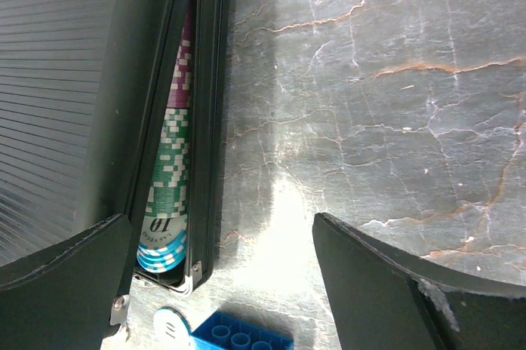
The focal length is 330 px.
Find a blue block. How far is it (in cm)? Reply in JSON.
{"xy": [229, 341], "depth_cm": 21.9}
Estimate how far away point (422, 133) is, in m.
0.153
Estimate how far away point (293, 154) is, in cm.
19.1
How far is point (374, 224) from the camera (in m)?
0.174
